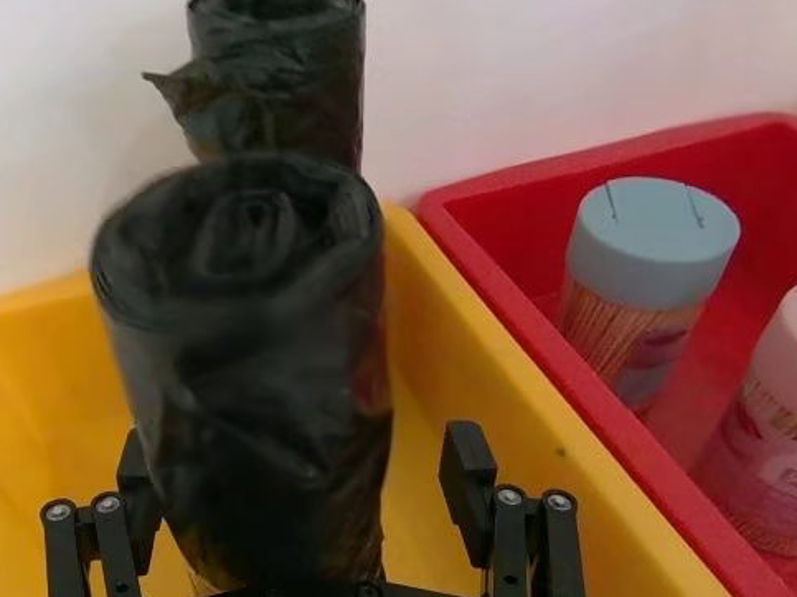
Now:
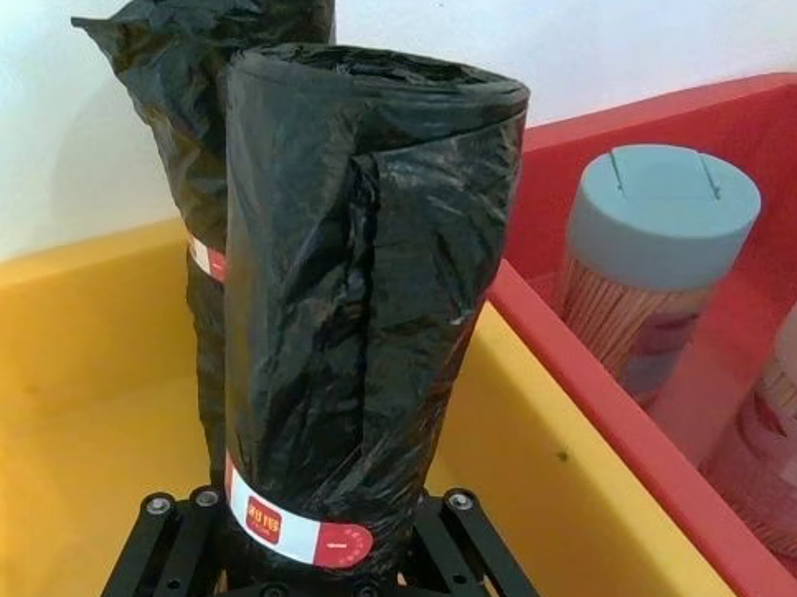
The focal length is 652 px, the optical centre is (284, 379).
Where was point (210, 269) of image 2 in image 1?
hidden
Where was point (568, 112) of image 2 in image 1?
[568, 148]
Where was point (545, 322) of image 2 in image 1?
[546, 336]
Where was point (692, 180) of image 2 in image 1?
[678, 210]
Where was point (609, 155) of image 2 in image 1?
[605, 187]
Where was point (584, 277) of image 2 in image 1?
[583, 297]
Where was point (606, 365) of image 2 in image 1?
[603, 377]
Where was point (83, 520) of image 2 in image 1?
hidden
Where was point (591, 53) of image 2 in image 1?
[589, 95]
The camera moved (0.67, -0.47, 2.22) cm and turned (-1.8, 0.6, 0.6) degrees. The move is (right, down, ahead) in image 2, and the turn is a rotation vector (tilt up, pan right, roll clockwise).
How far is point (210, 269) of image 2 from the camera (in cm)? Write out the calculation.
Match in image 1: hidden, so can't triangulate
Depth by eye ≈ 17.8 cm
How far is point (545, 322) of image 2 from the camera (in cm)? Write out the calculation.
Match in image 1: (546, 336)
Lens distortion: small
Without the rotation = (546, 336) rotated by (1.8, -0.6, -0.6) degrees = (538, 313)
Shift in y = 313 − 322 = -9 px, too small to triangulate
Depth by eye ≈ 18.2 cm
